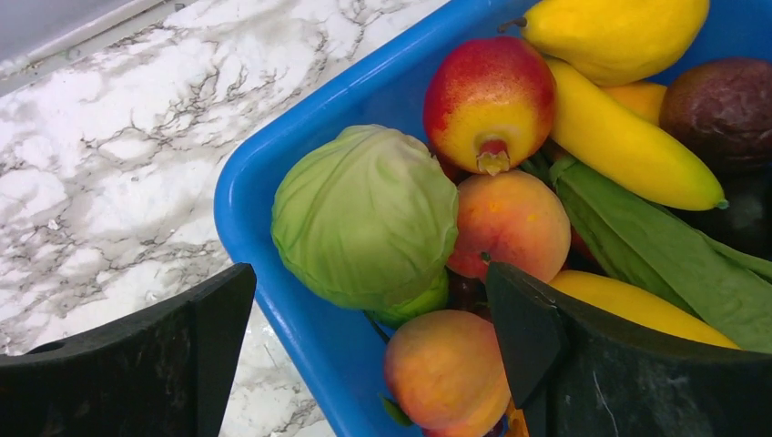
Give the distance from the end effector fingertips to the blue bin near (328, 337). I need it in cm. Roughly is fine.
8

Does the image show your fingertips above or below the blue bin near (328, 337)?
above

